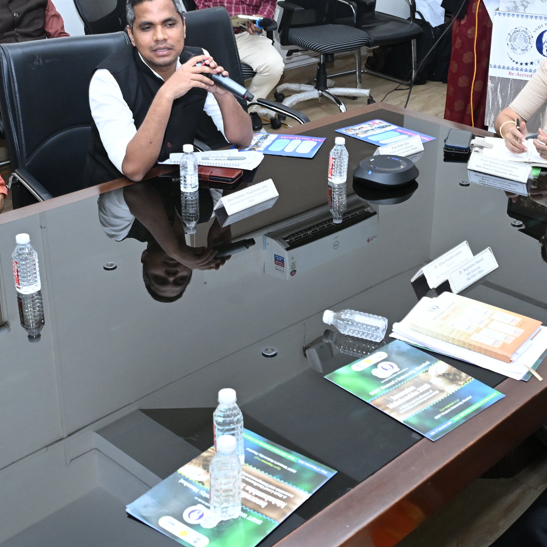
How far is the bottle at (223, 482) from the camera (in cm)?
154.1
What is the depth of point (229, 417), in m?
1.637
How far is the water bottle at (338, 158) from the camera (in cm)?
288.8
